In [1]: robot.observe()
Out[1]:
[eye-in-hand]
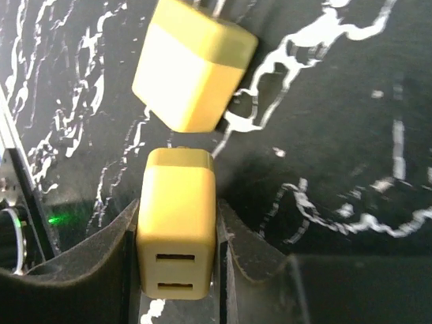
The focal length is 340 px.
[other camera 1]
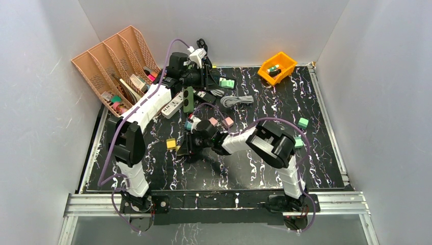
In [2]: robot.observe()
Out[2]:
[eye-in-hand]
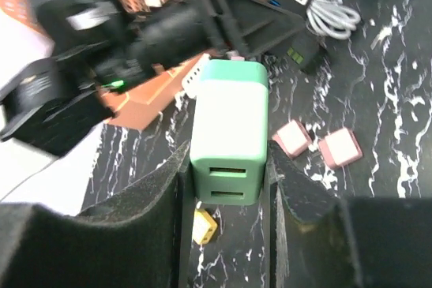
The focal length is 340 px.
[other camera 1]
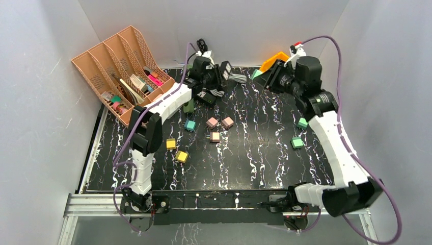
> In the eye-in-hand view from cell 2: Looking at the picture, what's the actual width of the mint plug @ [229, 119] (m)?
Around 0.027 m.
